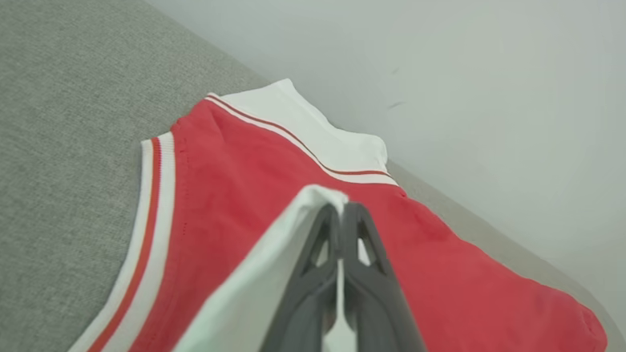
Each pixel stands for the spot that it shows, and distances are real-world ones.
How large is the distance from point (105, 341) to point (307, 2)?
40.7cm

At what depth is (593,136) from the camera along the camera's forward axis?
1.743 feet

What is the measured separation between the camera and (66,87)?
0.655 ft

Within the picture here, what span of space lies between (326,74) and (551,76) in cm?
28.5

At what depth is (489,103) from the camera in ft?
1.675

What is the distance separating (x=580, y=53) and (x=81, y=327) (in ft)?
1.850

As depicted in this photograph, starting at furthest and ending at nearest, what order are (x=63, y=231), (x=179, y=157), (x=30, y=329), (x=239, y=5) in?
(x=239, y=5), (x=179, y=157), (x=63, y=231), (x=30, y=329)

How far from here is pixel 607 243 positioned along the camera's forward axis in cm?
65.3

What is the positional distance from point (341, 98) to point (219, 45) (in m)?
0.163

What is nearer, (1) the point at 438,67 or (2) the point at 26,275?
(2) the point at 26,275

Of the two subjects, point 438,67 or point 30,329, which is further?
point 438,67

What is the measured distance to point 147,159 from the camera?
20.0 centimetres

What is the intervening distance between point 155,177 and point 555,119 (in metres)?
0.528

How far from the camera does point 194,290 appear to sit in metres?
0.167

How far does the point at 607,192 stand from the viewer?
58.8 centimetres

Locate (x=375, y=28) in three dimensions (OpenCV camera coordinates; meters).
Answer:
(0.073, -0.171, 0.462)

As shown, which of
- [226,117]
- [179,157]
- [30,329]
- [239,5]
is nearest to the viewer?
[30,329]

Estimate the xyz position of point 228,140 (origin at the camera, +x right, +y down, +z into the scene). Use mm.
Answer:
(-52, -21, 246)

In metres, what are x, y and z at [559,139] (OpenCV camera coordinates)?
(0.350, -0.052, 0.537)

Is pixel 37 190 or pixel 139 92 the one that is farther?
pixel 139 92

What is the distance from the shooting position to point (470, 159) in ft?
1.853

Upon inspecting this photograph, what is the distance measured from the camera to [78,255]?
15.1 centimetres

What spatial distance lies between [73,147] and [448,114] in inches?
17.93
